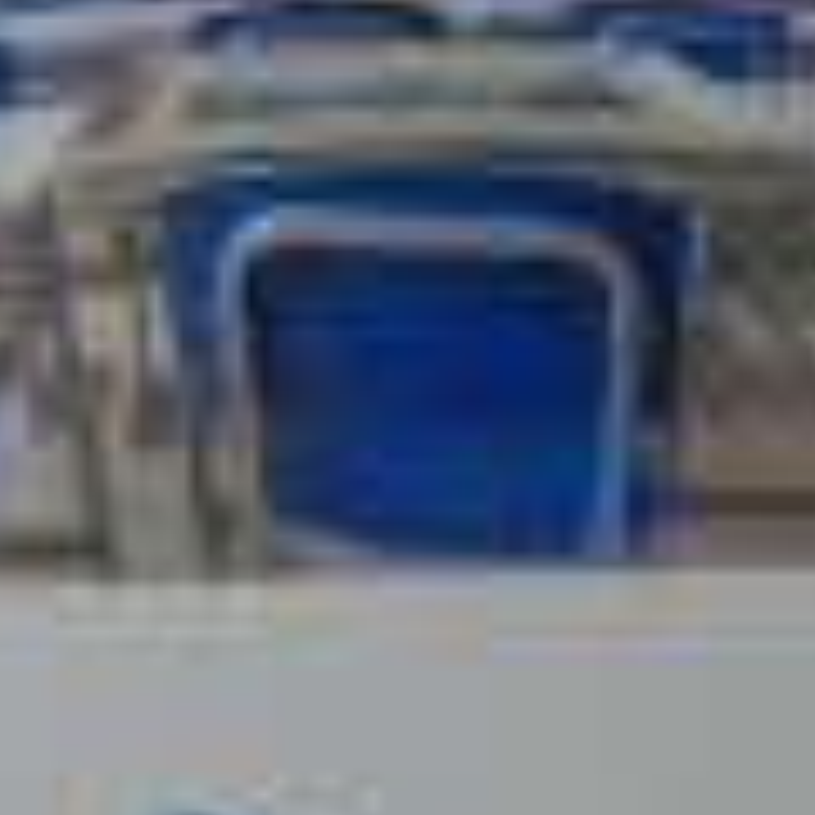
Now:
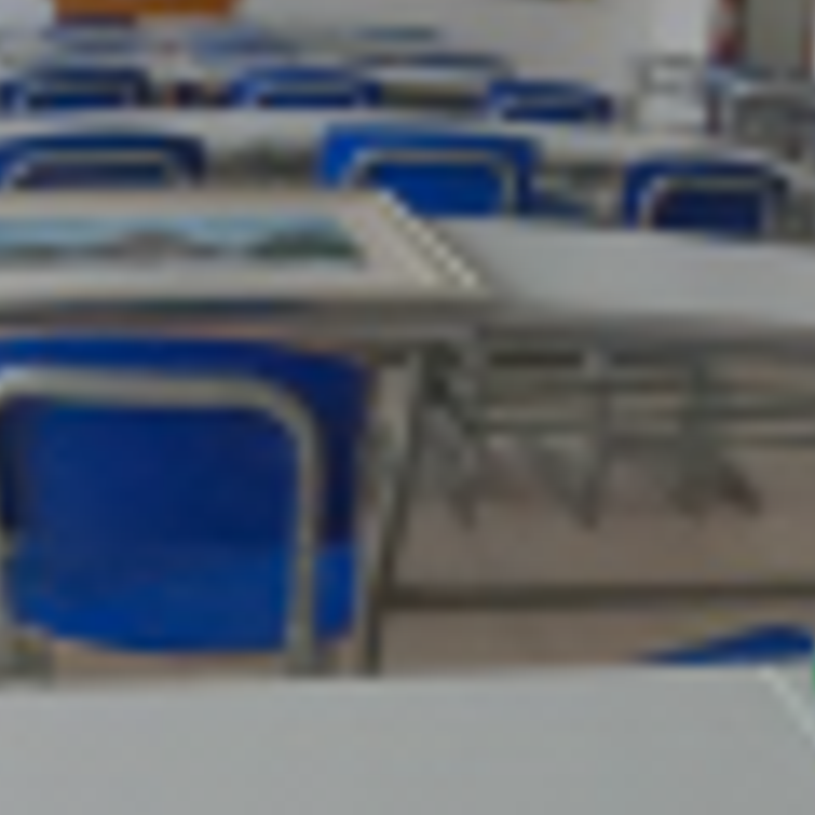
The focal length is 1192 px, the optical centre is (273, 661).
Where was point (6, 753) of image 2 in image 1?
[334, 663]
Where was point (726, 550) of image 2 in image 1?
out of view
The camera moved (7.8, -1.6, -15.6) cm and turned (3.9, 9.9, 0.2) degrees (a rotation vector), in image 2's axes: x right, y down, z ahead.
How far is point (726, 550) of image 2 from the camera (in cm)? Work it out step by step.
Same point in image 1: out of view, so can't triangulate
Depth by eye ≈ 238.5 cm
